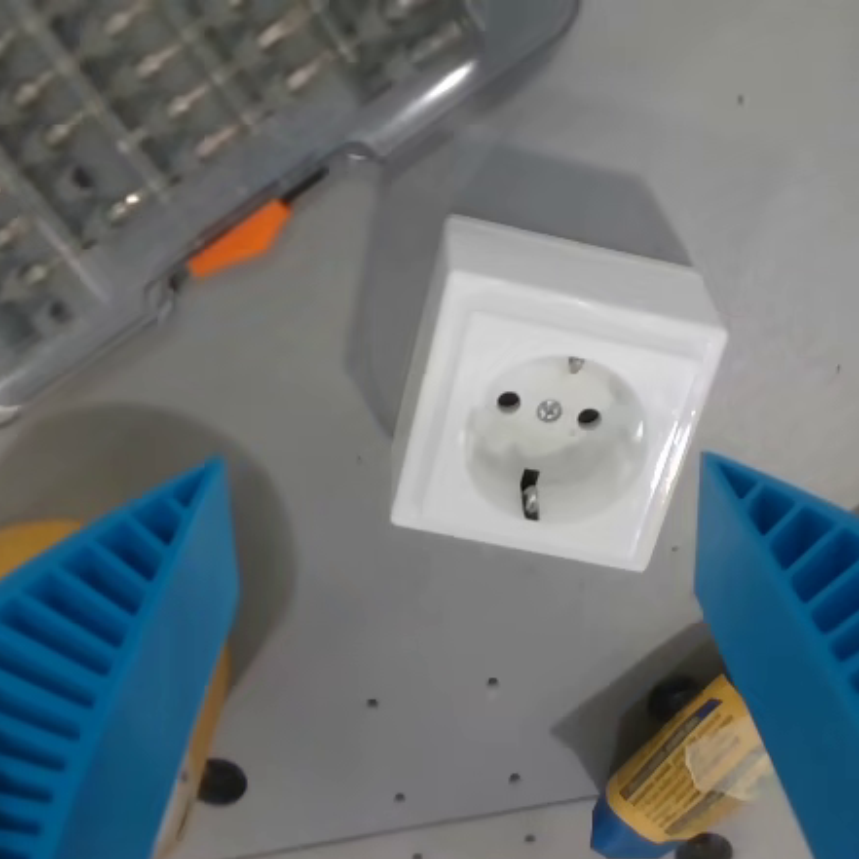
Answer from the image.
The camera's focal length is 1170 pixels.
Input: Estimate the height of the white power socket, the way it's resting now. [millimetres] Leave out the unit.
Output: 50
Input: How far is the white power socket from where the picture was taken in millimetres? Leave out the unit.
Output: 267
